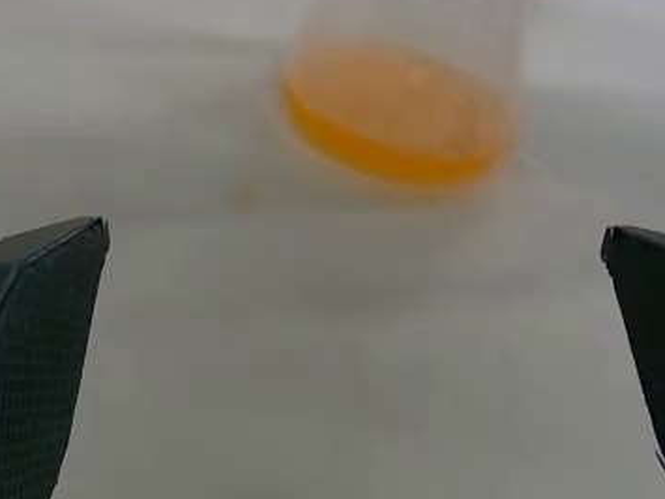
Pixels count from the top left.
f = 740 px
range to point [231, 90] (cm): 26.9
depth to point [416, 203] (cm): 23.7
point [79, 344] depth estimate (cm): 9.0
